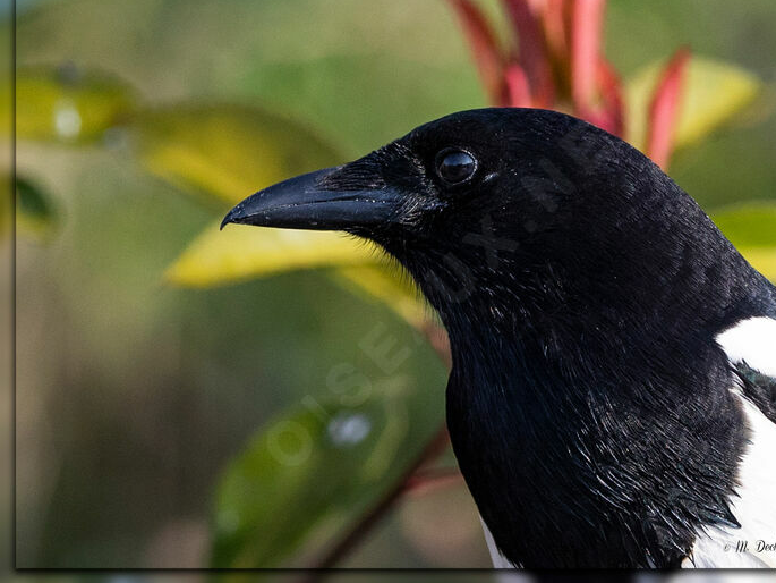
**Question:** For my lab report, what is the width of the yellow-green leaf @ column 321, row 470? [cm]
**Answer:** Best guess: 2.7 centimeters.

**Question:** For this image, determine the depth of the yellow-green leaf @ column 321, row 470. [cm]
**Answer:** 30.3 centimeters, roughly.

